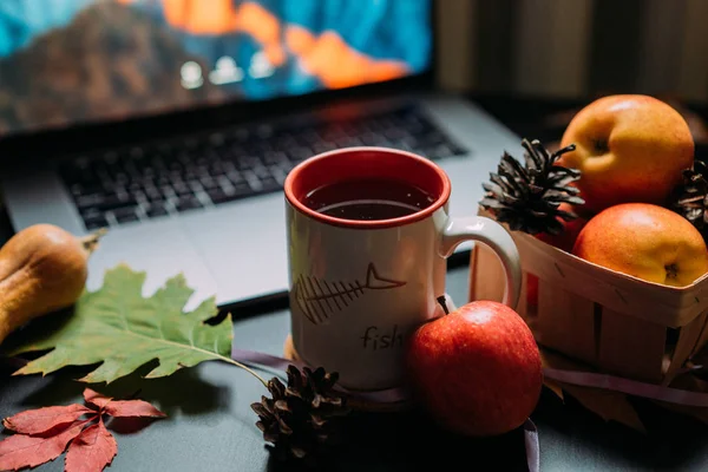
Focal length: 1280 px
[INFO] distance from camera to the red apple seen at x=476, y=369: 23.7 in
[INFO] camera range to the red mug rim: 26.2 in
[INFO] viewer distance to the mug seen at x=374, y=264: 24.2 in
